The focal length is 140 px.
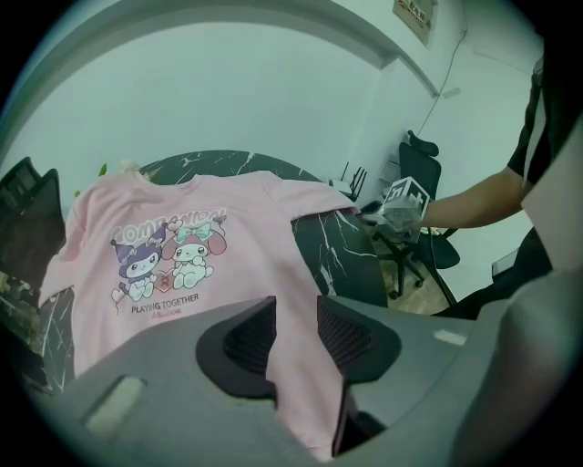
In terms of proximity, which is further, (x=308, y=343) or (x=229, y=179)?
(x=229, y=179)

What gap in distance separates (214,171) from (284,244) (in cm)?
31.0

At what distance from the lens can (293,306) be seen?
0.445ft

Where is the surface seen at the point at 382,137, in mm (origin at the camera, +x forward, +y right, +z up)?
(869, 704, 737)

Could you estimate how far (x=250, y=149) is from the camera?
72.0 centimetres

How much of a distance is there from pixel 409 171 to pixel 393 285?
0.932 meters

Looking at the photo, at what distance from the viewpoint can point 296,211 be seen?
253mm

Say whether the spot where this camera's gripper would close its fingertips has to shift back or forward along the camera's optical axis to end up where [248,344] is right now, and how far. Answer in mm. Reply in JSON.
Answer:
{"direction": "back", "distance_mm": 40}

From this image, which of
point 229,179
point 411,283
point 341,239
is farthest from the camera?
point 411,283

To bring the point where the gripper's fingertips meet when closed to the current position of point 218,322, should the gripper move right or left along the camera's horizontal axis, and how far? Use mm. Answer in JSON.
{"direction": "left", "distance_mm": 51}

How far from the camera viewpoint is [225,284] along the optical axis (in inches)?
5.79

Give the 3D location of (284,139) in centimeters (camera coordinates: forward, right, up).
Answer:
(75.1, -5.7, 54.9)

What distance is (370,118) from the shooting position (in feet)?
2.484

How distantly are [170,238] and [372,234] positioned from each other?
5.092 ft

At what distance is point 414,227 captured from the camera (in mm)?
273

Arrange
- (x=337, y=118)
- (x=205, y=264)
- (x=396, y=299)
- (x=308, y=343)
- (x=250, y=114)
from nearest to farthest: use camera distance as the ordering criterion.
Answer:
(x=308, y=343) < (x=205, y=264) < (x=250, y=114) < (x=337, y=118) < (x=396, y=299)

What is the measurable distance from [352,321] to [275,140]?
90.1cm

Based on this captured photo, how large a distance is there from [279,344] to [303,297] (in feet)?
0.181

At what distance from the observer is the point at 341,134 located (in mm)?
828

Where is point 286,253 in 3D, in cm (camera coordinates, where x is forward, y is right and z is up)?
(18.4, -1.0, -3.2)

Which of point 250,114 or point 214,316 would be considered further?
point 250,114

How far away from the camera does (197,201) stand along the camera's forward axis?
22.6 centimetres

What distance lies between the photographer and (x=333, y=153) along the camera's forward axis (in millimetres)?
929

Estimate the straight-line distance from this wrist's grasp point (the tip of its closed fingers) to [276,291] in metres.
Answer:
0.048

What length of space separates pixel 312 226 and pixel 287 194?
8.6cm

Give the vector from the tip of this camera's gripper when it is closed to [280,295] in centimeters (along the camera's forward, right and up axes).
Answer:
(3.3, -2.3, -1.9)

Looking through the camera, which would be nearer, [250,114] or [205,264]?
[205,264]
